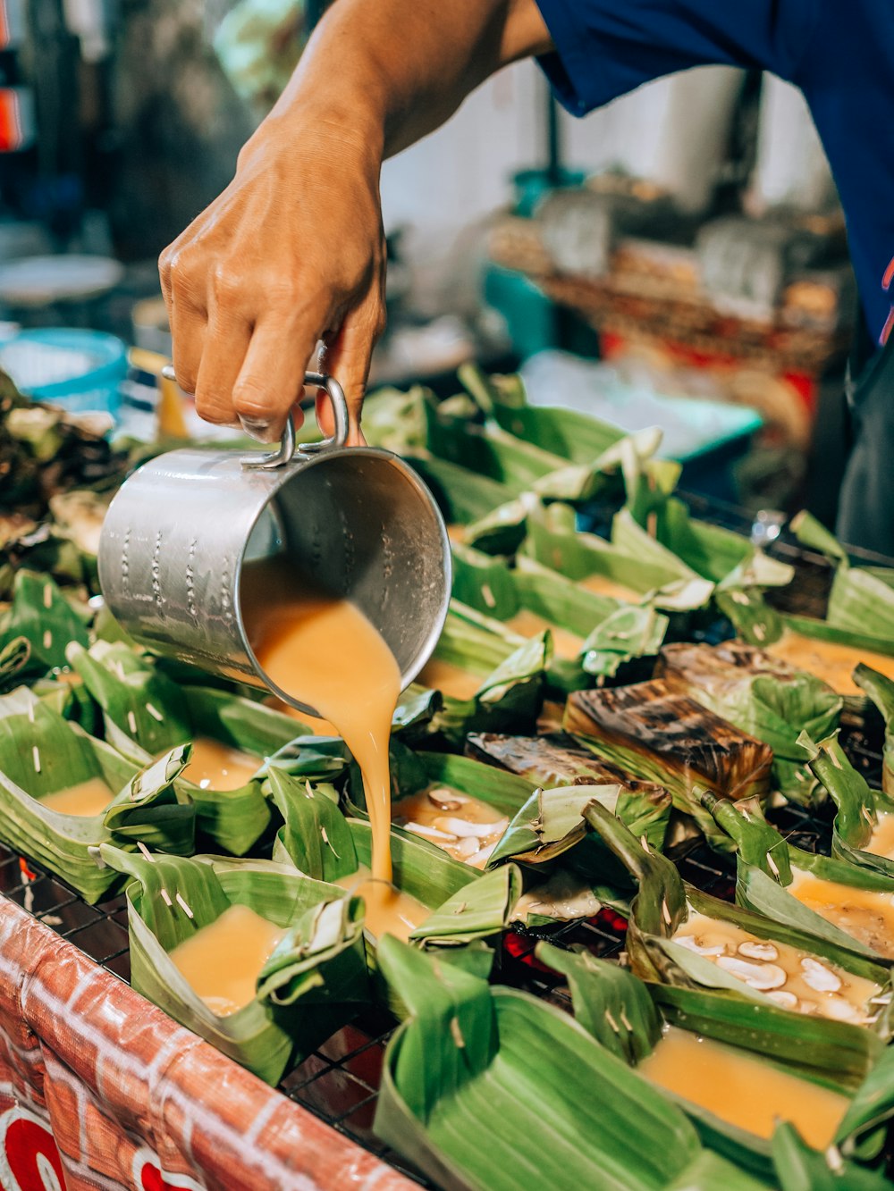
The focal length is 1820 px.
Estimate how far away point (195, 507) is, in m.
0.55
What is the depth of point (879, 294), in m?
0.76
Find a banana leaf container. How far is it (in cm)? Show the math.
Location: (284, 980)
Edge pixels: (100, 854), (353, 1014)
Size in pixels = √((353 − 100)² + (1014 − 854)²) = 299 px
Real size ≈ 8.4 cm
Distance from the camera = focal length × real size / size in pixels = 1820 × 8.4 / 299 = 51.1 cm
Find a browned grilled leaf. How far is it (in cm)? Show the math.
Location: (670, 739)
Edge pixels: (568, 703), (768, 776)
Size in pixels = √((768 − 568)² + (776 − 703)²) = 213 px
Real size ≈ 7.1 cm
Distance from the camera = focal length × real size / size in pixels = 1820 × 7.1 / 213 = 60.7 cm
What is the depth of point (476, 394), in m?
0.89
